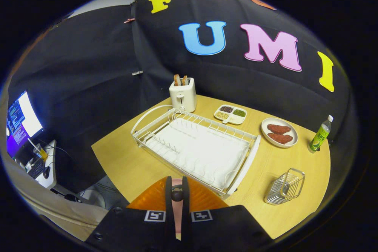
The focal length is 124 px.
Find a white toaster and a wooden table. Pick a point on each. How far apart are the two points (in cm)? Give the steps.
White toaster: at (183, 94), depth ≈ 56.8 cm
Wooden table: at (119, 158), depth ≈ 44.5 cm
Gap in the image plane ≈ 41.8 cm
Depth gap = 56.8 - 44.5 = 12.3 cm
Straight-line distance = √(gap in the image plane² + depth gap²) = √(41.8² + 12.3²) = 43.6 cm
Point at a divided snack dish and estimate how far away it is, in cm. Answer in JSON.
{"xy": [231, 114], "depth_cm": 58.4}
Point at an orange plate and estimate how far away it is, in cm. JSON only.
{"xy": [149, 198], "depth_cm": 8.8}
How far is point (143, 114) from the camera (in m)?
0.712
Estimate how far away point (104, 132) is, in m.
0.865
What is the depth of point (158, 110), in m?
0.728
